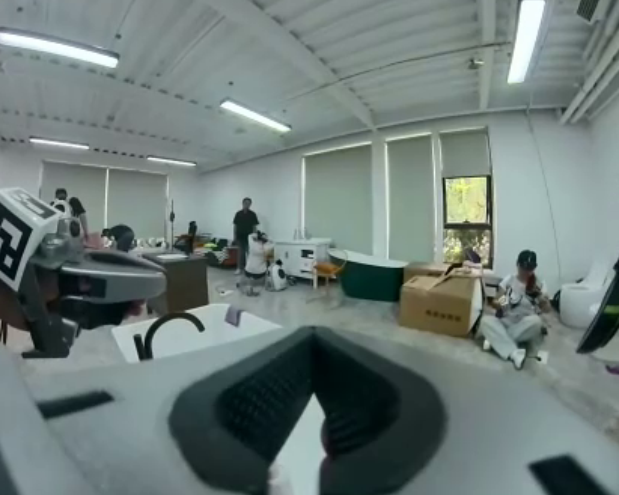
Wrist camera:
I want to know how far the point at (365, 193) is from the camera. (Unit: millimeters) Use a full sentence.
The z-distance from the camera to the point at (365, 193) is 3437 millimeters.

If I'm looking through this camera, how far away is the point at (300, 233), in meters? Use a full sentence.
From where the picture was taken, the point at (300, 233) is about 4.099 meters away.

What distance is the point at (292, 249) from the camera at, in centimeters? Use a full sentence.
The point at (292, 249) has a depth from the camera of 374.8 centimeters.

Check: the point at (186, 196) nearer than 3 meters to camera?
No

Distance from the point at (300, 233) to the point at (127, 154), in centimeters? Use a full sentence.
The segment joining the point at (127, 154) and the point at (300, 233) has a length of 429.2 centimeters.

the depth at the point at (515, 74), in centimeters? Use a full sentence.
Looking through the camera, the point at (515, 74) is about 124.0 centimeters away.

